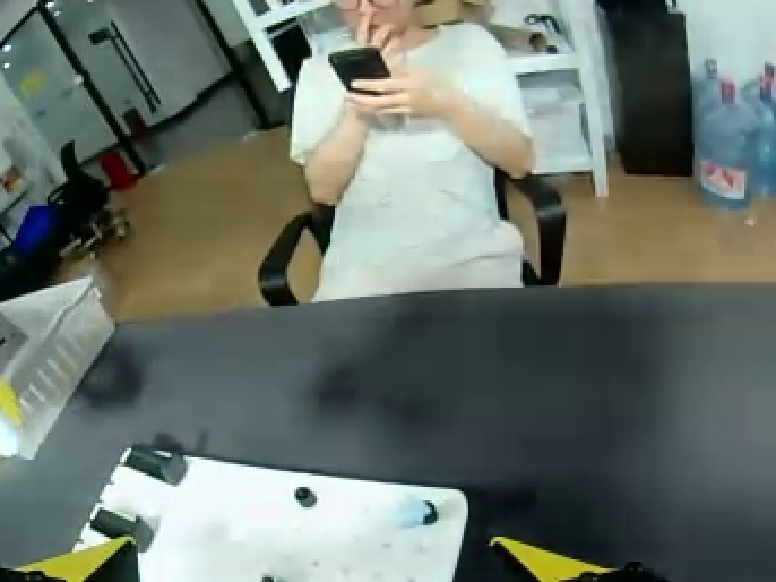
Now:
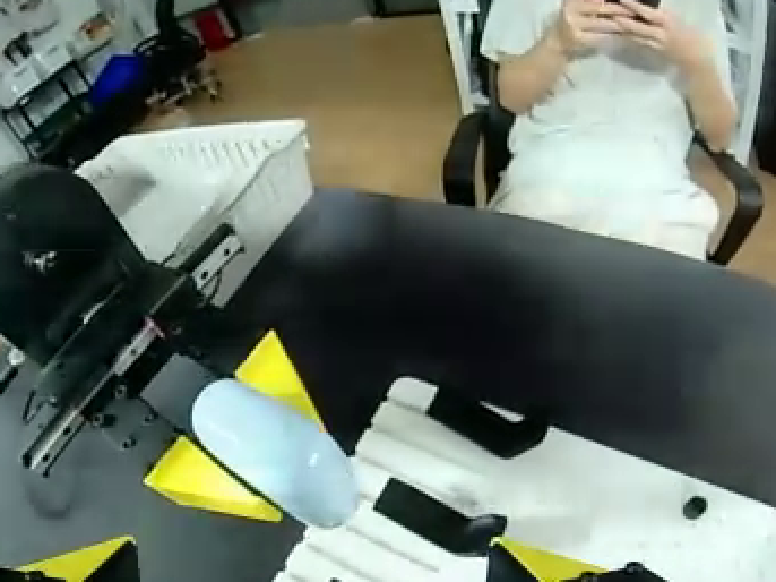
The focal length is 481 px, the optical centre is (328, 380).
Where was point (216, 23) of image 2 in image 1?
[120, 163]
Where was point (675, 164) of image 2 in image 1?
[476, 203]
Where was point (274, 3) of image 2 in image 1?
[172, 133]
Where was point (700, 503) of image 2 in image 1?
[312, 493]
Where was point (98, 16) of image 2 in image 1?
[12, 169]
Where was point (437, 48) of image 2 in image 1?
hidden
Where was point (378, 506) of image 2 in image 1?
[97, 527]
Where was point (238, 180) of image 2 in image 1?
[47, 332]
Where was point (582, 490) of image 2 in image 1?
[231, 500]
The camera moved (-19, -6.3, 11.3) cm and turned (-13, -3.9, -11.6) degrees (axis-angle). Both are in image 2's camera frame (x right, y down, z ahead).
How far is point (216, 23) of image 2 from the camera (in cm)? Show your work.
Same point in image 1: (120, 163)
Lens distortion: too large to triangulate
Estimated depth ≈ 337.8 cm
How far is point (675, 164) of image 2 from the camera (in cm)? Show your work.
Same point in image 1: (476, 203)
Lens distortion: too large to triangulate
Estimated depth ≈ 58.5 cm
